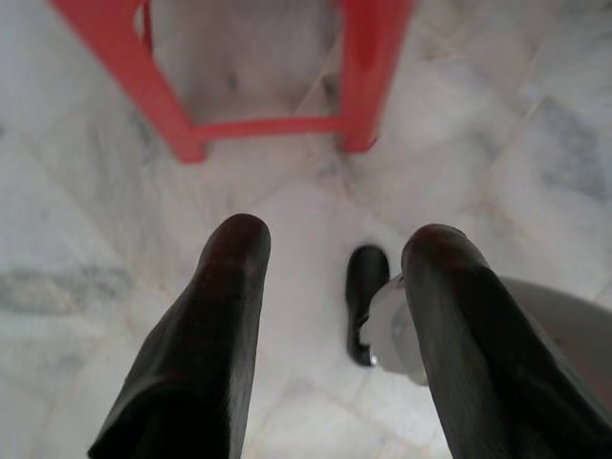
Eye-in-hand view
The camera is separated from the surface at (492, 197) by 66.3 cm.
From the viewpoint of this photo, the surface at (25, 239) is 66.0 cm away.
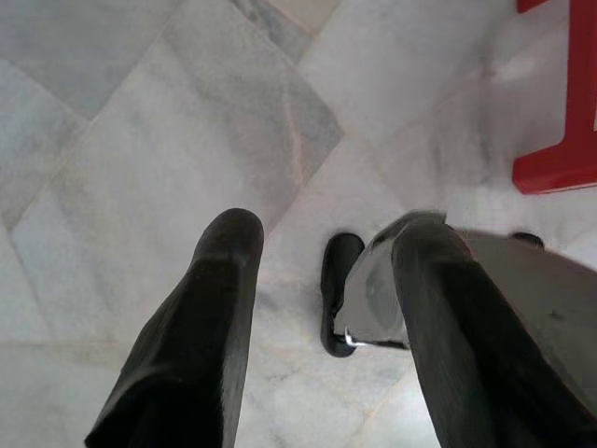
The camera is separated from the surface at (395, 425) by 63.4 cm.
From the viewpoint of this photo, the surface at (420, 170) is 61.1 cm away.
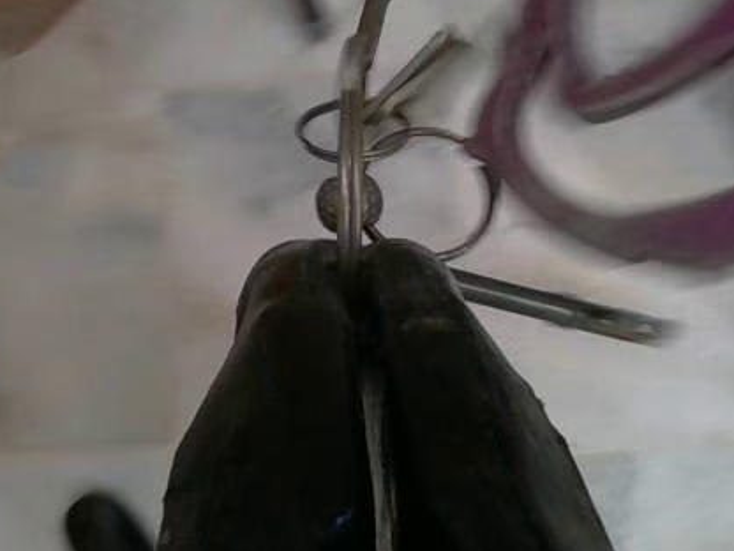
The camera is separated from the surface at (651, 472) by 62.7 cm.
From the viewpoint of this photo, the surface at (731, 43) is 60.3 cm away.
